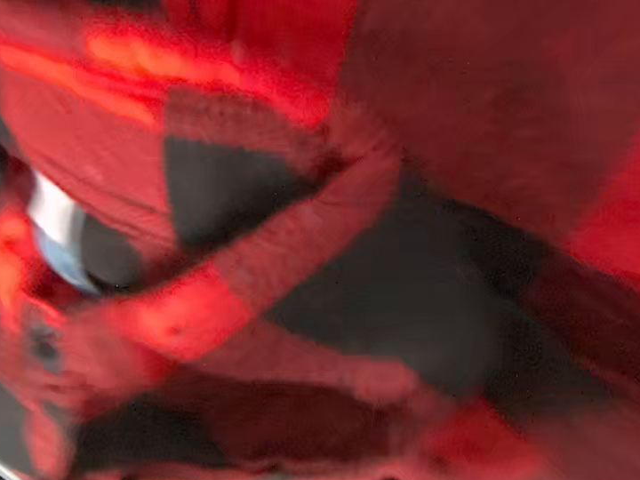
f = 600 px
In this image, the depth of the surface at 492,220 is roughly 105 mm.
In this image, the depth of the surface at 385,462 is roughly 128 mm.
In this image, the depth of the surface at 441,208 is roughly 104 mm.
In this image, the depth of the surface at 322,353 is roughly 113 mm.
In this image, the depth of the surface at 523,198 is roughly 99 mm.
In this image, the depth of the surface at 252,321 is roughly 110 mm.
